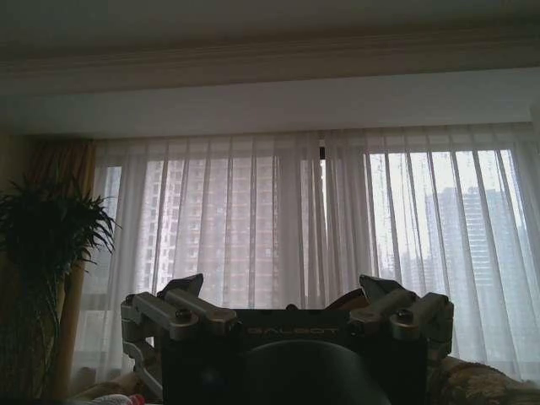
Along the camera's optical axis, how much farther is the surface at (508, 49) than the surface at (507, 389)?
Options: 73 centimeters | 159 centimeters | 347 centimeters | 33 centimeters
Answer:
73 centimeters
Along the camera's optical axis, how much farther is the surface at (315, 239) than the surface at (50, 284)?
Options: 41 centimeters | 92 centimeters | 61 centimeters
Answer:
61 centimeters
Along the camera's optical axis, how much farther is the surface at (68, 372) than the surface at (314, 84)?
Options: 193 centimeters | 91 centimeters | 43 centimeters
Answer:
43 centimeters
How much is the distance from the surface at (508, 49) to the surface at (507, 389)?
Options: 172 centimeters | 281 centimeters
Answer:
172 centimeters
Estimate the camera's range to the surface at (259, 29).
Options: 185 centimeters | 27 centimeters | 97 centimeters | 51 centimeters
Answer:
185 centimeters
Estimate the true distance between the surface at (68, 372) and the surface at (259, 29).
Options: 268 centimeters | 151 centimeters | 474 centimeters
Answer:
268 centimeters
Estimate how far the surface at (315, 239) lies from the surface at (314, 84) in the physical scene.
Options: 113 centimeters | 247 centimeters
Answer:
113 centimeters
